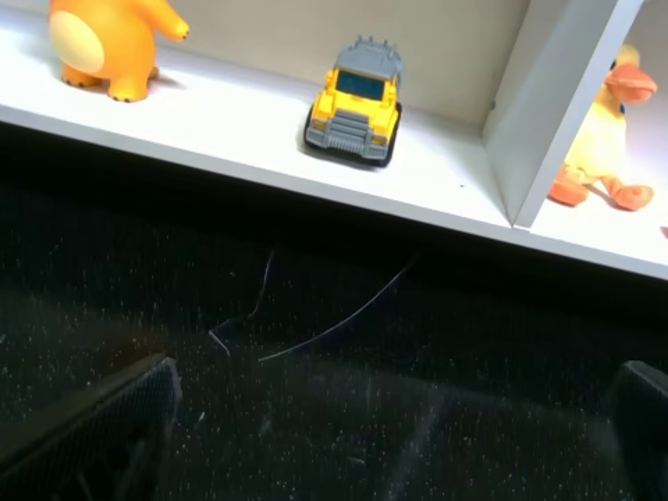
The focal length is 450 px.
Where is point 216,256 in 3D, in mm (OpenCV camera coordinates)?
(-91, 5, 362)

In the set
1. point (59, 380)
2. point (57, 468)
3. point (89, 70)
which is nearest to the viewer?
point (57, 468)

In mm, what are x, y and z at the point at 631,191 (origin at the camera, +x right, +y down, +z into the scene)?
(235, -47, 338)

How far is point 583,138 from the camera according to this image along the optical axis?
330mm

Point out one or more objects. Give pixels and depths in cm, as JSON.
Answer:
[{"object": "plush duck", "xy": [600, 139], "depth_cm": 32.8}, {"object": "orange duck", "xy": [106, 42], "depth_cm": 30.6}, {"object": "yellow truck", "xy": [356, 109], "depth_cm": 29.3}]

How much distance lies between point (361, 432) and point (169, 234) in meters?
0.22

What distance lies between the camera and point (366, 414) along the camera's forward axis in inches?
10.54

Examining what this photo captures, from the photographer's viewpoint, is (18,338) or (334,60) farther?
(334,60)

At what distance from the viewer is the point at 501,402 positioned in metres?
0.29

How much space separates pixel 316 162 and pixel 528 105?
16.3cm

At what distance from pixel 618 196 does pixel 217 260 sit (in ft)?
1.06

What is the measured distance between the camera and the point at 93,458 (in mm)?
74

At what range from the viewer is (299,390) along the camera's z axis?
0.900ft

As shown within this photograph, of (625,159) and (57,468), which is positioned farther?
(625,159)

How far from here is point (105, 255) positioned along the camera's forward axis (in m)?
0.34

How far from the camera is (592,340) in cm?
35.8

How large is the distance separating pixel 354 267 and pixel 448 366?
117 millimetres

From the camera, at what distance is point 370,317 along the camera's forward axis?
13.22 inches
